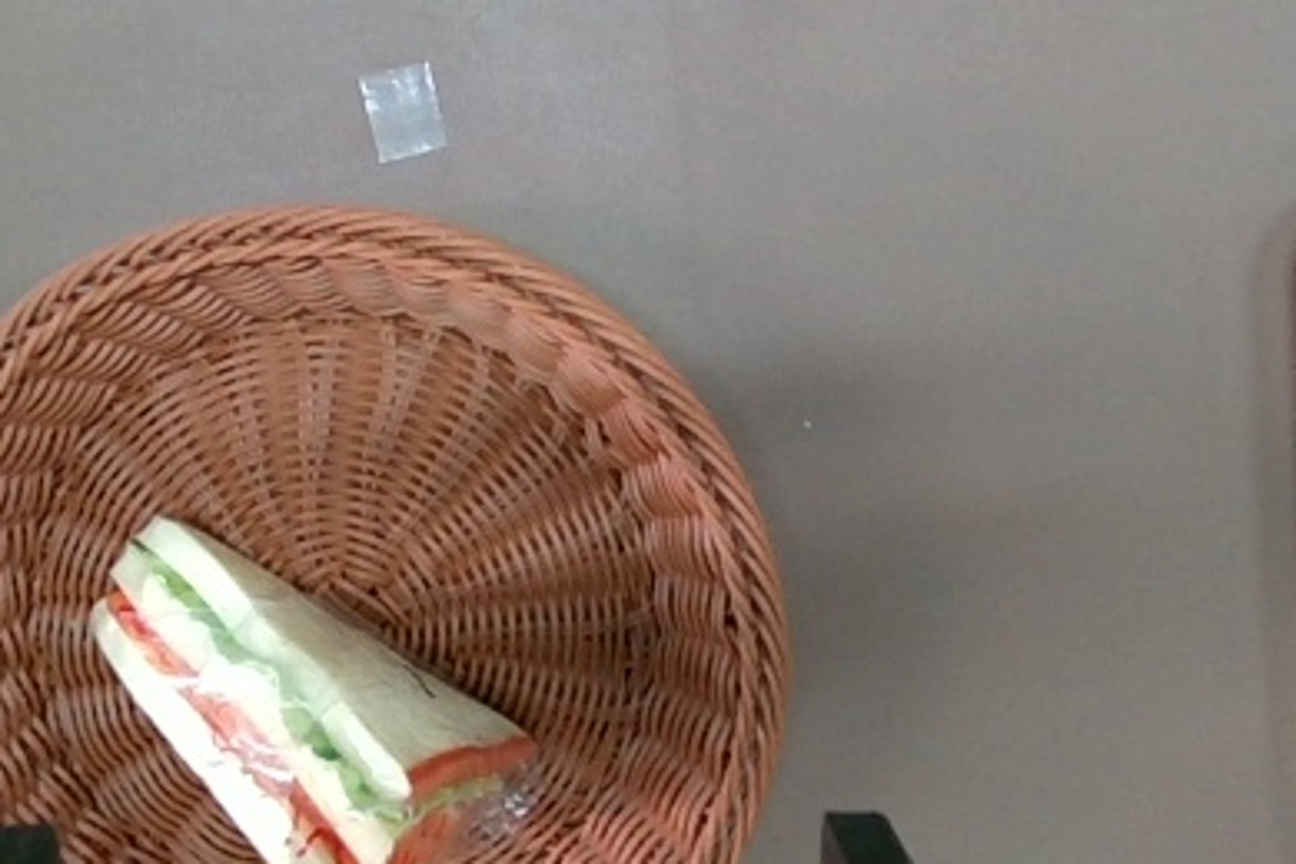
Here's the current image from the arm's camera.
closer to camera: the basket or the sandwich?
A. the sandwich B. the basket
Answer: A. the sandwich
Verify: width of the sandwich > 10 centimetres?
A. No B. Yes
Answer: A. No
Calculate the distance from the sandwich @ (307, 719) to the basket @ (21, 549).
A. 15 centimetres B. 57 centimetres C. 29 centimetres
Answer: A. 15 centimetres
